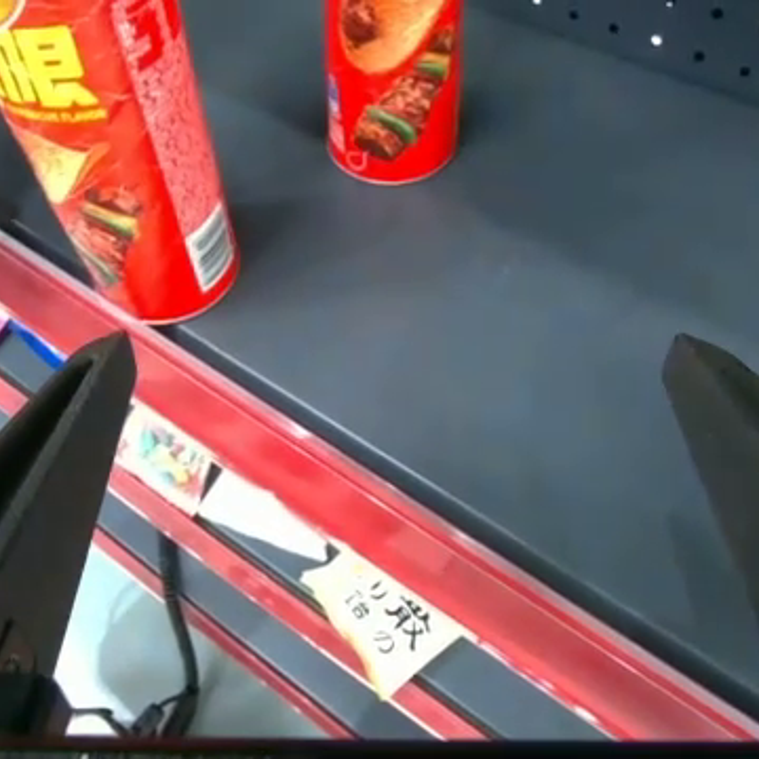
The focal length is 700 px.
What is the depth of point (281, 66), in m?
0.397
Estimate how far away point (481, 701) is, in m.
0.588
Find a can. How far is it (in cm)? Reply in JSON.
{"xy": [81, 62], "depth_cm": 19.2}
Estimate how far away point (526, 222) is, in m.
0.323
